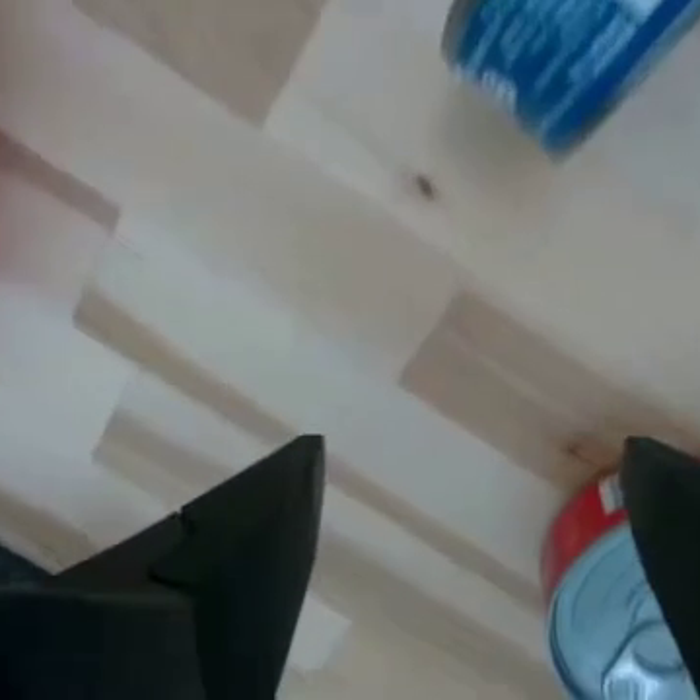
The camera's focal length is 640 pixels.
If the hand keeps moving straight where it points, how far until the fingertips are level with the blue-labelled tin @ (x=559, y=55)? Approx. 1.9 centimetres.
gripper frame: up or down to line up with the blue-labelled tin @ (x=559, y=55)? Up.
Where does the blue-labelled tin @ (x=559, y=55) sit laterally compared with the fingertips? Right: 1.3 centimetres.
